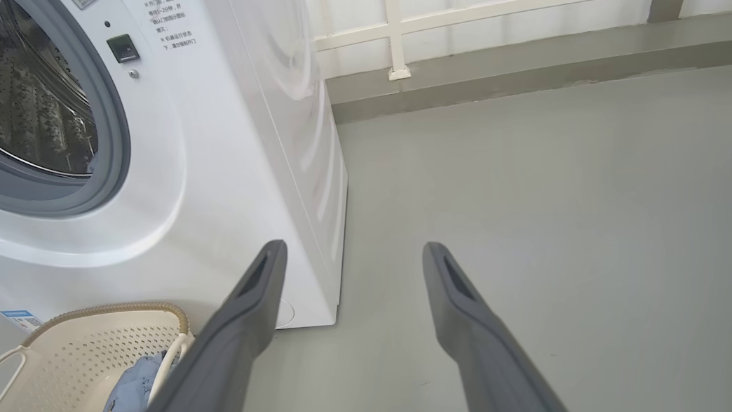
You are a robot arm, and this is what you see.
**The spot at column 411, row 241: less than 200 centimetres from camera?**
Yes.

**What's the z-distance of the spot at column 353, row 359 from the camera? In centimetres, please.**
51 centimetres.

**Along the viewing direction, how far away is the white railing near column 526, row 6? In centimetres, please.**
99 centimetres.

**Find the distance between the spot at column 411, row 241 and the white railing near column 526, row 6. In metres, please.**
0.81 metres.

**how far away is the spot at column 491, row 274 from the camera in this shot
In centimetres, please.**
58 centimetres.

